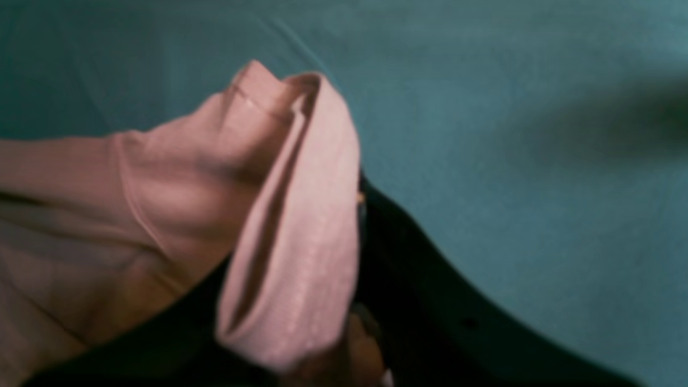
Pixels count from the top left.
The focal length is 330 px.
- the cloth at pixel [524, 161] → pixel [625, 125] length: 0.051 m.
- Distance (pixel [665, 63], pixel [480, 237]): 0.129 m.
- real distance pixel [624, 135] to pixel [101, 3]: 0.382 m.
- the cloth at pixel [524, 161] distance from viewpoint: 0.178 m.
- dist pixel [554, 16] to pixel [404, 159]: 0.115 m.
- camera depth of pixel [404, 159]: 0.191 m.
- pixel [625, 125] depth value: 0.171 m.
